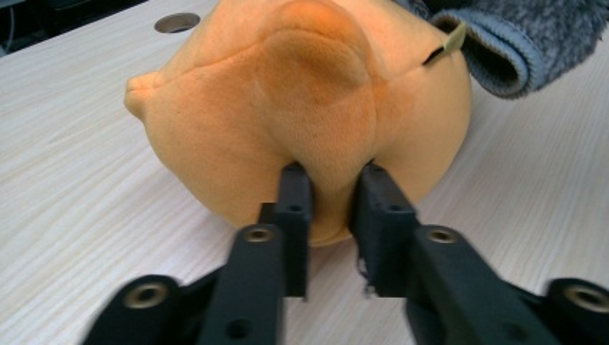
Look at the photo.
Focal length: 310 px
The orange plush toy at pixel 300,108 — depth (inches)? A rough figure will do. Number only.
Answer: 3
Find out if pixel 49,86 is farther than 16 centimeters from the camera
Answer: Yes
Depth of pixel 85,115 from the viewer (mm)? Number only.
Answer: 242
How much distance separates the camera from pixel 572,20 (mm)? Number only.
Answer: 100
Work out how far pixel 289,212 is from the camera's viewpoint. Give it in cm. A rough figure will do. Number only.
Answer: 7
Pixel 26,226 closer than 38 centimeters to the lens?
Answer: Yes
